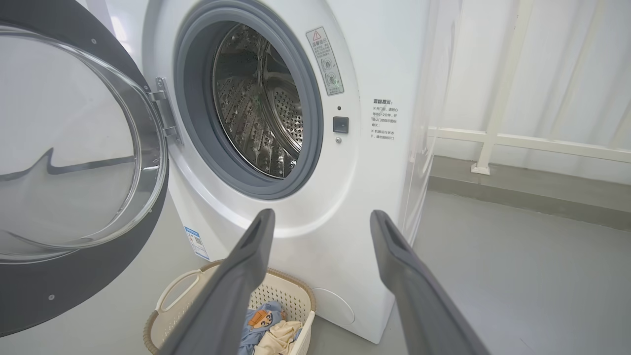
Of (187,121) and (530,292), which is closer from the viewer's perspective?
(187,121)

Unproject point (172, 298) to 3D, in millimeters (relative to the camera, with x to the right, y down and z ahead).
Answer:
(-308, 220, 521)

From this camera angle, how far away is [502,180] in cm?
99.2

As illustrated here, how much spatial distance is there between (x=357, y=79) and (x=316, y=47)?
0.248 ft

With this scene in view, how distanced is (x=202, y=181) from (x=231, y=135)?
0.13 metres

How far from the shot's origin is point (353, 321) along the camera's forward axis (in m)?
0.50

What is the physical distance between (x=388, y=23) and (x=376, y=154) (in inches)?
5.46

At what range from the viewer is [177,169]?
22.66 inches

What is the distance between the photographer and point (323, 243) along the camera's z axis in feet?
1.41

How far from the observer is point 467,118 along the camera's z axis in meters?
1.05

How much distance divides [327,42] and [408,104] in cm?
12.7

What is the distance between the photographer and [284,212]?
0.48 metres

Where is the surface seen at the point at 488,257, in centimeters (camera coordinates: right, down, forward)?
(53.2, 18.3, 72.5)

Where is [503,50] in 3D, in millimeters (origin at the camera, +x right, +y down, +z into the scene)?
(721, -561, 887)

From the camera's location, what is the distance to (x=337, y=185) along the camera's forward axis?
14.87 inches

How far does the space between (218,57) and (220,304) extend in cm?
56.5

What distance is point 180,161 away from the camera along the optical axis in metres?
0.57

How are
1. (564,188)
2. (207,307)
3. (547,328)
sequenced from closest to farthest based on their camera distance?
(207,307) < (547,328) < (564,188)

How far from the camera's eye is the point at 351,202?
1.183ft

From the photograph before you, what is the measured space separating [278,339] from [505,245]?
76.0cm

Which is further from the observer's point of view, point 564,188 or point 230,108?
point 564,188

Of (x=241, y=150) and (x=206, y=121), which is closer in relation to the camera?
(x=206, y=121)

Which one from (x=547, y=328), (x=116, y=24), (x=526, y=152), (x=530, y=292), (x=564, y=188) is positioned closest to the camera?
(x=116, y=24)
